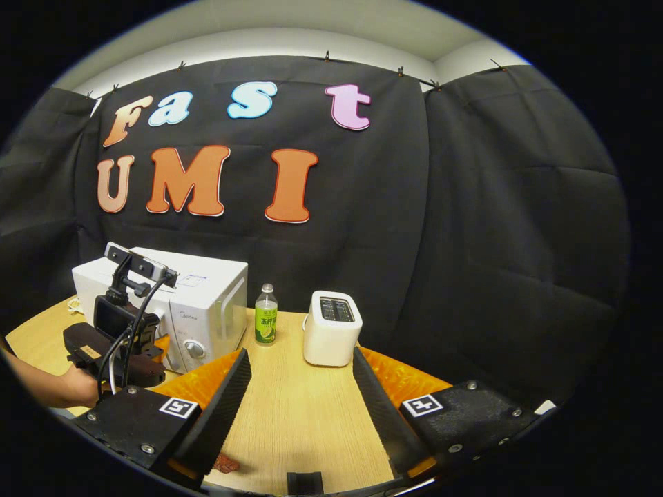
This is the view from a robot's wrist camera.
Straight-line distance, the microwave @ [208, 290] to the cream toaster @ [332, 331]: 11.6 inches.
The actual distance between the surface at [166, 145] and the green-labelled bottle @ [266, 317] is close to 34.7 inches.
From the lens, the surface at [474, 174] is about 26.5 inches away.
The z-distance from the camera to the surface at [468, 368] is 20.1 inches.
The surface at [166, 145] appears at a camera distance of 25.1 inches.
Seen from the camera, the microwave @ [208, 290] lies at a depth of 15.4 inches.
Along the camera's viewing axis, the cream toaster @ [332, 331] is 18.8 inches out.
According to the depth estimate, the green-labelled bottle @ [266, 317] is 21.7 inches from the camera.
